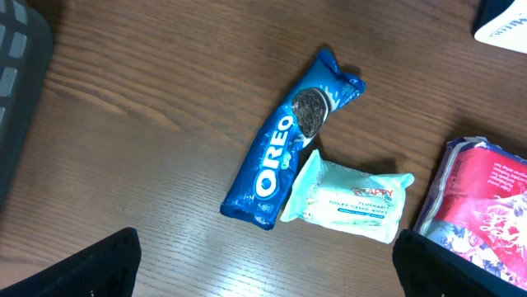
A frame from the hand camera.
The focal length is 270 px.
the red packet forward distance from tips along the gripper's axis:
124 millimetres
the red packet lateral side relative to the gripper:
right
the pale green tissue pack located at (350, 199) offset left or right of the gripper:
83 millimetres to the right
approach-axis distance from the gripper tips to the blue Oreo pack located at (287, 141):
171 millimetres
